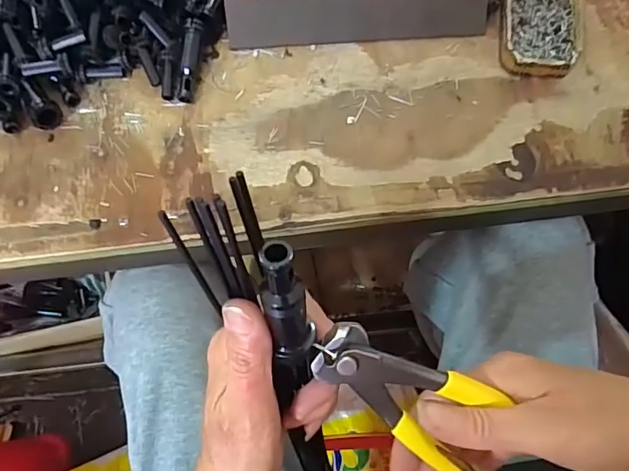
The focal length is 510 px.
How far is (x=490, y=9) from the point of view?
1.482ft

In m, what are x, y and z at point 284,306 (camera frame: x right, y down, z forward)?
(-0.012, 0.029, 0.207)

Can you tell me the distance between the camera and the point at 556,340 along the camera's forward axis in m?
0.407

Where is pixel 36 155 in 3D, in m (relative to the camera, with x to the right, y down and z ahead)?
(-0.227, -0.064, 0.427)

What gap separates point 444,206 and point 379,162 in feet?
0.205

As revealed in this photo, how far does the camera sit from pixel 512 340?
16.84 inches

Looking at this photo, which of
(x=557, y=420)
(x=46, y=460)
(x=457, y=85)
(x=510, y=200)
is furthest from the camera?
(x=46, y=460)

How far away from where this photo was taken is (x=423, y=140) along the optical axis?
1.383ft

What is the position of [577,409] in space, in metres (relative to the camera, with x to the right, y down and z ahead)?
(0.118, 0.079, 0.220)

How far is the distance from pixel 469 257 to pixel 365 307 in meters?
0.649

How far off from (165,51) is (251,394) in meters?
0.327

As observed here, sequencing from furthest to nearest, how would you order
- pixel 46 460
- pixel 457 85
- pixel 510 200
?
pixel 46 460 > pixel 457 85 > pixel 510 200

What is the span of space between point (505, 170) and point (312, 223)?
0.515ft

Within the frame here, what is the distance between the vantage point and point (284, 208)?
15.89 inches

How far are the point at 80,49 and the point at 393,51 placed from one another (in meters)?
0.256

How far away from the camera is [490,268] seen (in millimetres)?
448

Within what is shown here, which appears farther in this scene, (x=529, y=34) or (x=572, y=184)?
(x=529, y=34)

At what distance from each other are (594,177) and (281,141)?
248mm

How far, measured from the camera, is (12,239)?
40.1cm

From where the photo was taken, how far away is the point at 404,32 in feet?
1.478

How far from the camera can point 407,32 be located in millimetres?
451

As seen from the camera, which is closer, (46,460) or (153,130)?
(153,130)

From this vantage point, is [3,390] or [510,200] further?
[3,390]
